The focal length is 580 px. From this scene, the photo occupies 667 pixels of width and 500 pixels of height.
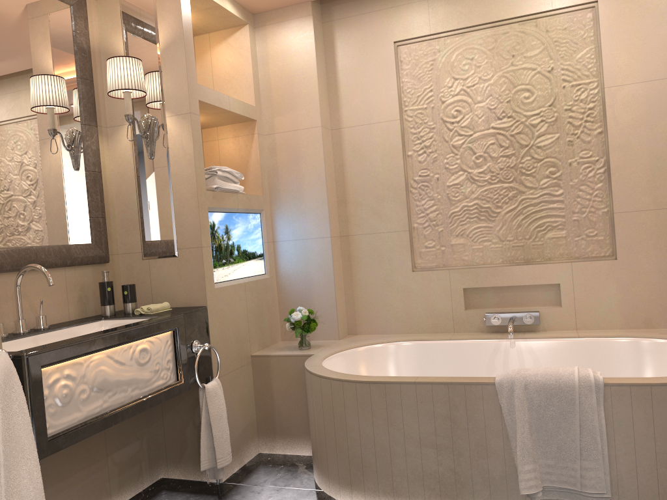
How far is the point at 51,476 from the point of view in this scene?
228 cm

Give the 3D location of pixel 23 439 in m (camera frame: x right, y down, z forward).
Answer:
(-0.59, 0.36, 1.10)

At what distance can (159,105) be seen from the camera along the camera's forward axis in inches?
110

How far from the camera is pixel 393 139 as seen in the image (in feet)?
10.9

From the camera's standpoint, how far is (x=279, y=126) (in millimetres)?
3416

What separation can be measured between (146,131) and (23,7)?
2.31 feet

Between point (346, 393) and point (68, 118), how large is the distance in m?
1.76

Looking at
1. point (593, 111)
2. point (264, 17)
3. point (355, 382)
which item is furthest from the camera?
point (264, 17)

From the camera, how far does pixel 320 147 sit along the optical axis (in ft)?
10.9

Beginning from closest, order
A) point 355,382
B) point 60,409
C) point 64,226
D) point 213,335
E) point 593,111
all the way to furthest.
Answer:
1. point 60,409
2. point 355,382
3. point 64,226
4. point 213,335
5. point 593,111

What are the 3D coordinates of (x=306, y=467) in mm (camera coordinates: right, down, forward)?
(-134, 1081, 2866)

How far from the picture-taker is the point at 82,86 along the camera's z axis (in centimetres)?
273

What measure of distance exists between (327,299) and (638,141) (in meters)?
1.83

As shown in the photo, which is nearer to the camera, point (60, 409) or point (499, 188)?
point (60, 409)

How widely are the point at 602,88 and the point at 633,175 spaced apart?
1.55 ft

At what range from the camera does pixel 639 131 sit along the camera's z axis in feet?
9.51

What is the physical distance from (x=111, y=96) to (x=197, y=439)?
1693mm

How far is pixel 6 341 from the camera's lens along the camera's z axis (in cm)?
214

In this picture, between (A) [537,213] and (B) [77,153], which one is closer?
(B) [77,153]

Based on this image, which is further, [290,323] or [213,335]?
[290,323]

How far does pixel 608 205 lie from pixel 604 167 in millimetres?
196

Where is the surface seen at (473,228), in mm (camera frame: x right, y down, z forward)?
(780, -122, 3227)

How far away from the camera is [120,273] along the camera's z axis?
115 inches
